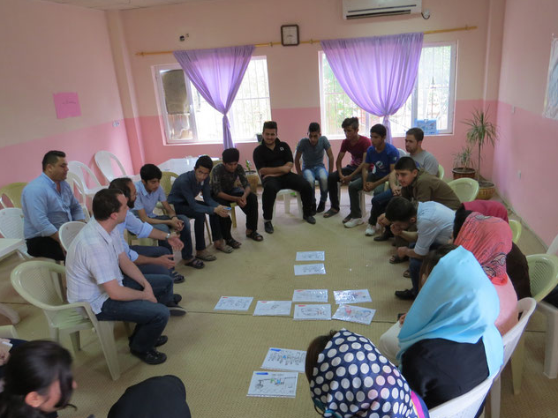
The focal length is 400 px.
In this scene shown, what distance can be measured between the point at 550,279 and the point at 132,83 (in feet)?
21.0

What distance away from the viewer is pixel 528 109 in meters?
4.21

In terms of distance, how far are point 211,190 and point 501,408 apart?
3223mm

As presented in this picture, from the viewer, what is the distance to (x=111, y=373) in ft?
8.08

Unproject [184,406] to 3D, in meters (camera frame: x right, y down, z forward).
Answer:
(-0.31, 0.65, 1.33)

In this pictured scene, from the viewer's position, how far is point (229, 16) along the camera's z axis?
5.99 m

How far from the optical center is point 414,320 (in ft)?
5.20

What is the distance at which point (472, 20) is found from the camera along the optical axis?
17.7 ft

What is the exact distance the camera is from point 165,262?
3.03 metres

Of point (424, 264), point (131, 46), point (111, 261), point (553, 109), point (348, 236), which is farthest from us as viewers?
point (131, 46)

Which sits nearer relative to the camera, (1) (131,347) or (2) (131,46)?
(1) (131,347)

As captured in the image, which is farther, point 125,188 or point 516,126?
point 516,126

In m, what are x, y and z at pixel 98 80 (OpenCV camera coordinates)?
(-2.69, -1.91, 6.01)

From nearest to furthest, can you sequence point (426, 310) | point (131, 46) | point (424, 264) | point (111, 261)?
point (426, 310) < point (424, 264) < point (111, 261) < point (131, 46)

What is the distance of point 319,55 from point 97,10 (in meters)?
3.36

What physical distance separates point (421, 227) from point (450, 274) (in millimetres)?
1322

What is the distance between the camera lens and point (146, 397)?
48.2 inches

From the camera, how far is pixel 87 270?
2308mm

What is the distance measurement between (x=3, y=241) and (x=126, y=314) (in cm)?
135

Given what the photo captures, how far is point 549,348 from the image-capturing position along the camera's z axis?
2.17 meters

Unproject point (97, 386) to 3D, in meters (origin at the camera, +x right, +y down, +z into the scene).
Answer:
(-1.10, 1.08, 2.44)

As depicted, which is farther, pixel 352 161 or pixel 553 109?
pixel 352 161

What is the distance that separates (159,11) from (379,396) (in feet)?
21.3
